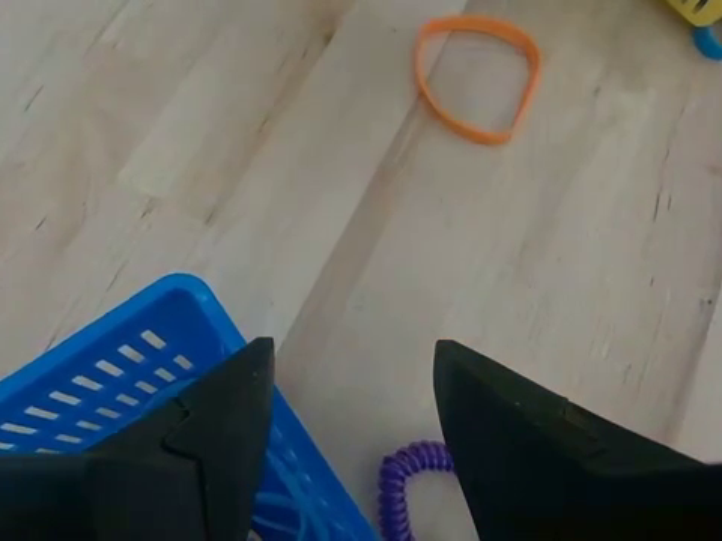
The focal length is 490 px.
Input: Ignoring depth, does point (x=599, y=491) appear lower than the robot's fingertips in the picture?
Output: yes
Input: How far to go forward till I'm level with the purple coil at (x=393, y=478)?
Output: 3.3 centimeters
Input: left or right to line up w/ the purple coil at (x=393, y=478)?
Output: right
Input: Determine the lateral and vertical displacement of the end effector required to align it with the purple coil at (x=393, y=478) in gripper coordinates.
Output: right 1.5 centimeters, then down 6.6 centimeters
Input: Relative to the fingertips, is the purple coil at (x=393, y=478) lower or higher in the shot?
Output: lower
